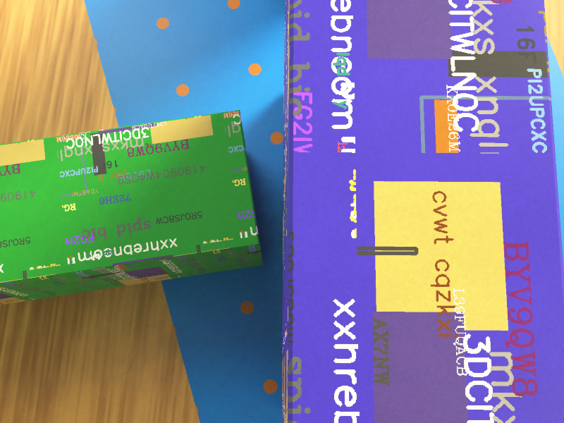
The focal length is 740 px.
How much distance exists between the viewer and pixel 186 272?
1.353 feet

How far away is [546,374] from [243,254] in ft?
0.85

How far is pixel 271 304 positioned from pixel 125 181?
11.6cm

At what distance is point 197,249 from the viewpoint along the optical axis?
1.179 ft

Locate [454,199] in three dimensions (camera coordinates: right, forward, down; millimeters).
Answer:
(32, 139, -2)

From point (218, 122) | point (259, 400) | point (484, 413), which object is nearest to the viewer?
point (484, 413)

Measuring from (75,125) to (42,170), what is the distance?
8.8 cm

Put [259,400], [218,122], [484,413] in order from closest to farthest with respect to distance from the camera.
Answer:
[484,413]
[218,122]
[259,400]

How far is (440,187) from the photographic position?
13.9cm

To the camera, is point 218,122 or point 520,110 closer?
point 520,110

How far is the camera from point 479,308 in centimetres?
13.5

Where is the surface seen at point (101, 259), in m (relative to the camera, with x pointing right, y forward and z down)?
(-0.087, 0.358, 0.023)

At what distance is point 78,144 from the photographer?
37.0 cm

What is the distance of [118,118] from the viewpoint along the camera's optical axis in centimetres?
44.9

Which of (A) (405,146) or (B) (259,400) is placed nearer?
(A) (405,146)

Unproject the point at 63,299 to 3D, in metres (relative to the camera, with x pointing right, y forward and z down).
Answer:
(-0.126, 0.427, 0.051)

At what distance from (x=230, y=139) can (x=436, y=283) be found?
24.6 centimetres

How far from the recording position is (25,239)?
360 millimetres

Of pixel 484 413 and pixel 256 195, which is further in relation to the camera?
pixel 256 195

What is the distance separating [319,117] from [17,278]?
0.845ft

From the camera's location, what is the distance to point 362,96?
143mm

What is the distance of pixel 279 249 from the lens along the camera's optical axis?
1.421ft

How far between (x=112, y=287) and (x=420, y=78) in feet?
1.03
